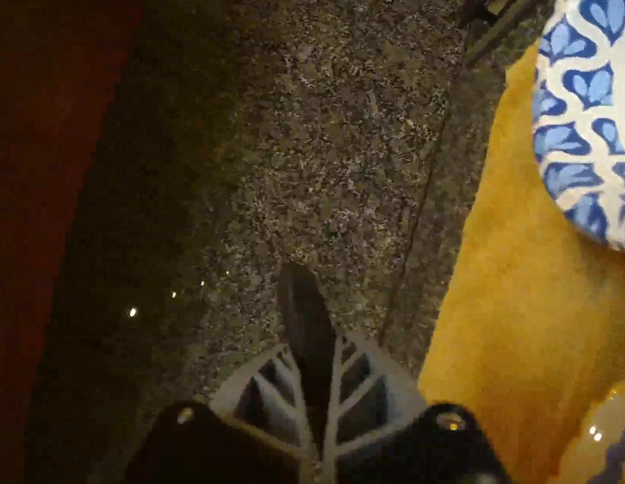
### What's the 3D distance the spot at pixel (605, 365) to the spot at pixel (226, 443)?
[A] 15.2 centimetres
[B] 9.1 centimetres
A

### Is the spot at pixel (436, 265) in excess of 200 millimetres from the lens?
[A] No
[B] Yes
B

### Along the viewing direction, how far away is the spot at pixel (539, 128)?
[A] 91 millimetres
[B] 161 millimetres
B

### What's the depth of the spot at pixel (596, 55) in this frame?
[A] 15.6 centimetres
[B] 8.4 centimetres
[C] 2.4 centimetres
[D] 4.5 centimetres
A

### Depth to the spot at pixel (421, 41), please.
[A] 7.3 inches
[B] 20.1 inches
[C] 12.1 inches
B

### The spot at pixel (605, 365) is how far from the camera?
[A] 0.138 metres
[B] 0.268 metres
A

